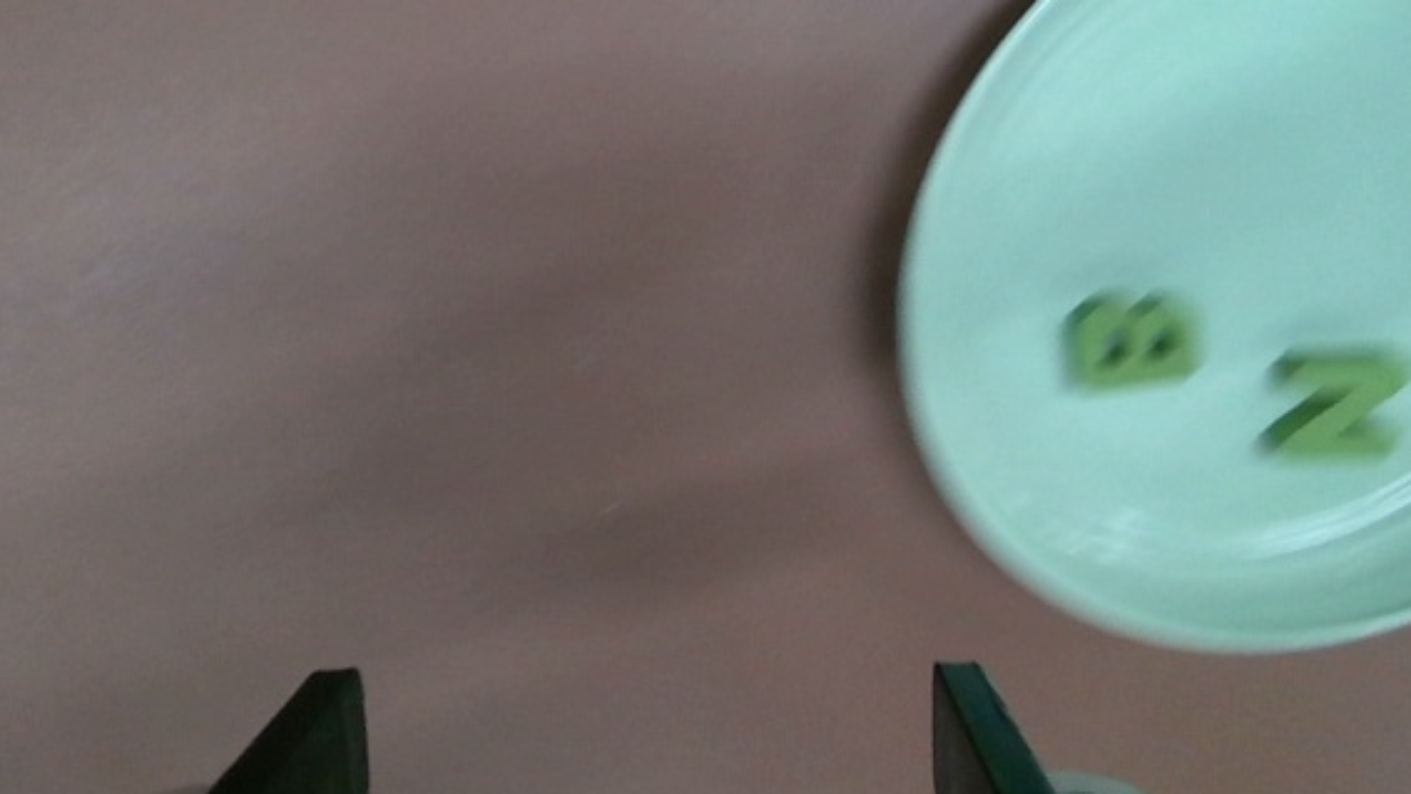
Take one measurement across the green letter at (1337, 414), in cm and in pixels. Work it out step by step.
Real size ~ 2.9 cm
Edges: (1337, 352), (1337, 456)
Size in pixels = 456 - 352 = 104 px
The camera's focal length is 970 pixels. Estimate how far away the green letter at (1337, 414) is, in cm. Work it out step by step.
Depth = focal length * real size / size in pixels = 970 * 2.9 / 104 = 27.0 cm
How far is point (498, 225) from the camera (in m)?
0.254
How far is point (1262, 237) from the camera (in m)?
0.247
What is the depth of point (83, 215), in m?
0.256
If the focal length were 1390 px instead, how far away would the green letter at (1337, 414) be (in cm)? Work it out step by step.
Depth = focal length * real size / size in pixels = 1390 * 2.9 / 104 = 38.8 cm
